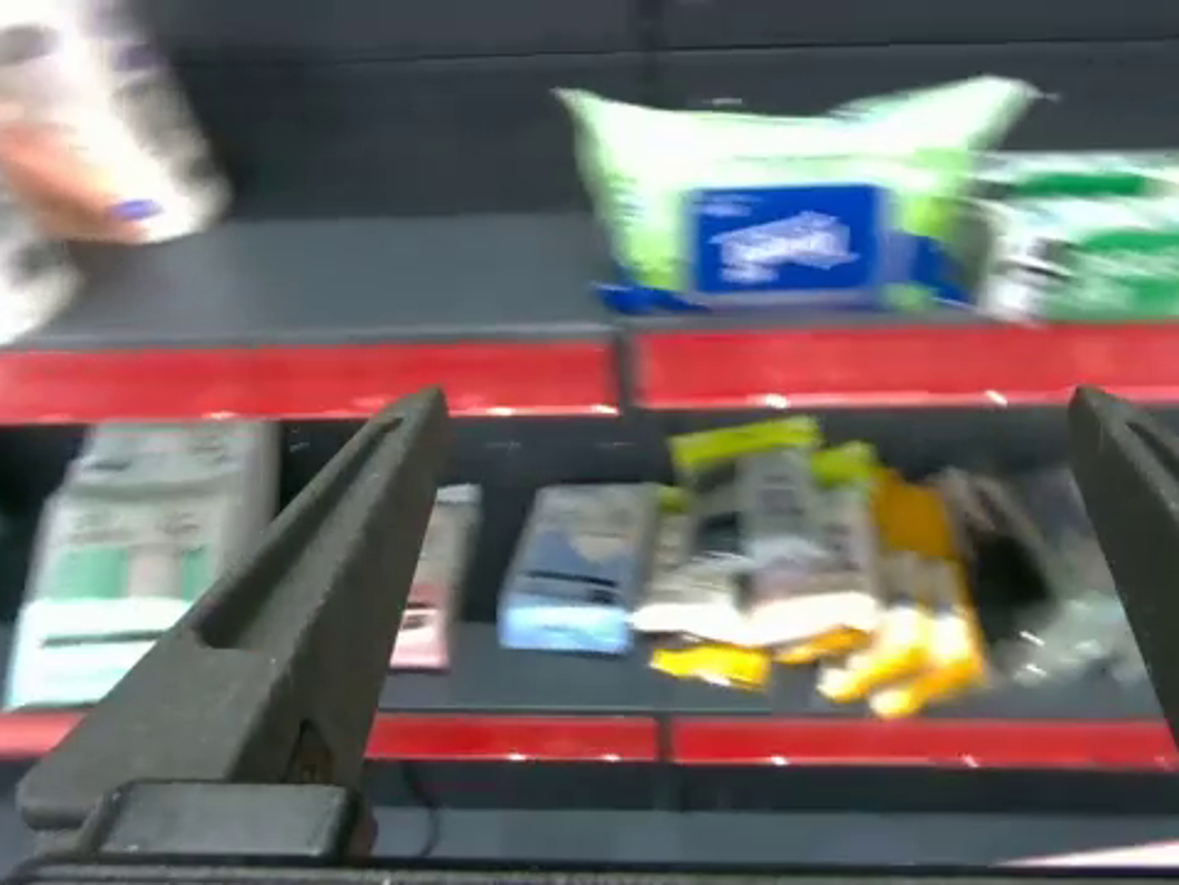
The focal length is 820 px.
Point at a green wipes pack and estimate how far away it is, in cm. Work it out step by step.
Pixel: (767, 210)
Edges: (796, 118), (803, 305)
Size in pixels = √((803 - 796)² + (305 - 118)²) = 187 px
Physical size ≈ 8.8 cm
Depth = focal length · physical size / size in pixels = 820 · 8.8 / 187 = 38.6 cm
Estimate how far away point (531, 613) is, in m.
0.758
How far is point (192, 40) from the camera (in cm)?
62.2
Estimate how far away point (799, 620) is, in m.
0.731
